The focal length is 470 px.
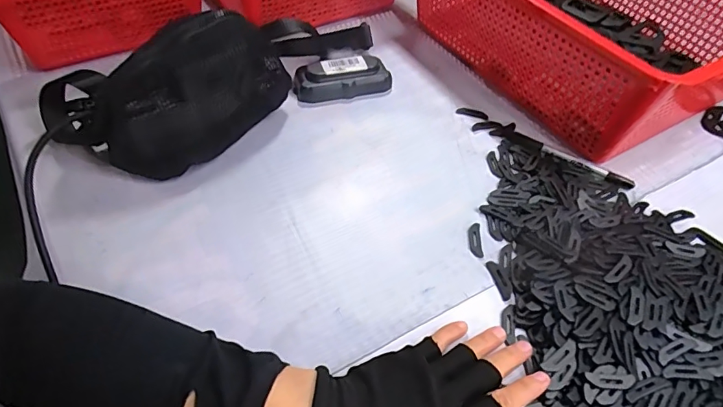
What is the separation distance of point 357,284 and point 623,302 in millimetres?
207

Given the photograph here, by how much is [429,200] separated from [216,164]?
0.21 meters

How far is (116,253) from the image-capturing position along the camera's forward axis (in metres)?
0.38

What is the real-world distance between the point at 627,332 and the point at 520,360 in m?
0.09

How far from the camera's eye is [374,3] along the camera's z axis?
66.3cm

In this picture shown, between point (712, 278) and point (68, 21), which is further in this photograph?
point (68, 21)

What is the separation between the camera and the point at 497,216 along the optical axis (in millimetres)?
429

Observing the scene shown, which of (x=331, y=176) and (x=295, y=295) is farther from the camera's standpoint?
(x=331, y=176)

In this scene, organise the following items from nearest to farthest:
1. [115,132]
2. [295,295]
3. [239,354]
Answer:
[239,354], [295,295], [115,132]

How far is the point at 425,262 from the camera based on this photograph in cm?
39.5

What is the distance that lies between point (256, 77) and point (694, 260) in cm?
43.8

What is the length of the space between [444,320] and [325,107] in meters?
0.28

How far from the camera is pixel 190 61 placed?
0.41m

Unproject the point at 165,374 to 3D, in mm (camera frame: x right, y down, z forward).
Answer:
(-115, 100, 272)

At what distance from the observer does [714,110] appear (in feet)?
1.86

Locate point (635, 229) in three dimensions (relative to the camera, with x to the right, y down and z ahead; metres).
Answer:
(0.249, 0.024, 0.423)

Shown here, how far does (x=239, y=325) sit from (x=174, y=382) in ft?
0.25

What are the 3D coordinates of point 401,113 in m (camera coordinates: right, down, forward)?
(0.046, -0.103, 0.529)

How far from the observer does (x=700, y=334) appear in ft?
1.15

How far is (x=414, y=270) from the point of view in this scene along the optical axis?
38.9 cm

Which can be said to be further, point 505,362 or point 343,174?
point 343,174

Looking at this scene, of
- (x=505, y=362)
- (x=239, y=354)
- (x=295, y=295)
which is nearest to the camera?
(x=239, y=354)

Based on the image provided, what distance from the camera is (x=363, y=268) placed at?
388 mm
